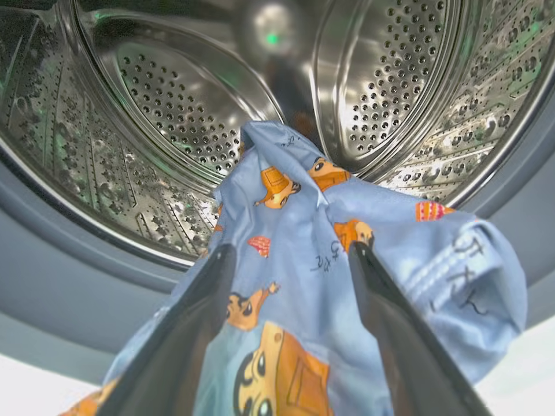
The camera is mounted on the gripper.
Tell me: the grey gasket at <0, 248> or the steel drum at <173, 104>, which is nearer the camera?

The grey gasket.

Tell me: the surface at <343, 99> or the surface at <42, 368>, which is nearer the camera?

The surface at <42, 368>.

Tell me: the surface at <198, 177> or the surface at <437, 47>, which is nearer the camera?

The surface at <437, 47>.

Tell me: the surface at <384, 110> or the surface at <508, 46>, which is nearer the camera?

The surface at <508, 46>.

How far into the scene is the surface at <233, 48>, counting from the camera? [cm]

39.6 centimeters.

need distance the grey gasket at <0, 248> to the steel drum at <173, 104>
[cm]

33.9 centimeters.

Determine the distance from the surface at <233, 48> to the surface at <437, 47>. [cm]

28.6 centimeters.

